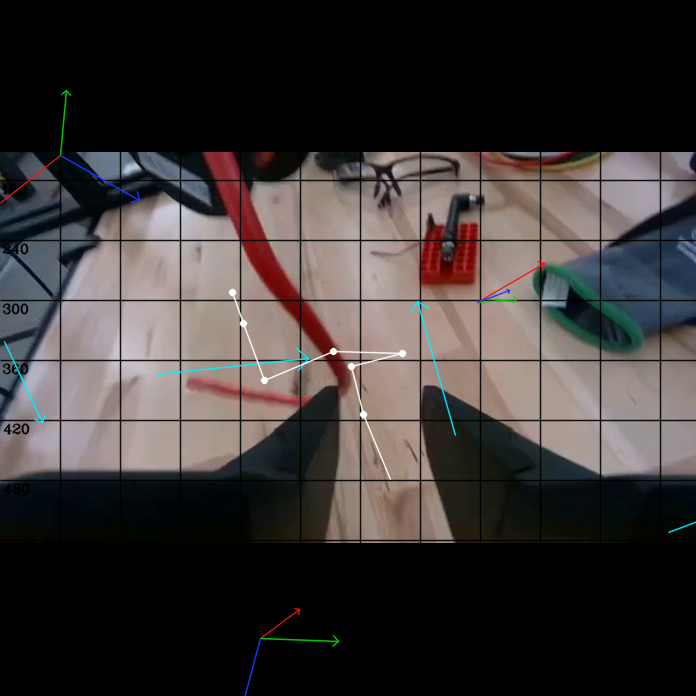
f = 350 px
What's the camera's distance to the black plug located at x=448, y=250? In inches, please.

approx. 11.2 inches

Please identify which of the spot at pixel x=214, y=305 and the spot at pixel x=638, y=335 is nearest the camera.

the spot at pixel x=638, y=335

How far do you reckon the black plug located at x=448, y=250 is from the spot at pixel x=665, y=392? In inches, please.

approx. 6.6 inches

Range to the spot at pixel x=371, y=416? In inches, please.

approx. 9.4 inches

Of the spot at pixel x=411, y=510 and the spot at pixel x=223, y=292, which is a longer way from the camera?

the spot at pixel x=223, y=292

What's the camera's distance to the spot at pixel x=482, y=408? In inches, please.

approx. 8.8 inches

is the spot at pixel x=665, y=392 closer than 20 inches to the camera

yes

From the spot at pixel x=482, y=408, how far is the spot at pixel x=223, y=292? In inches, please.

approx. 10.7 inches

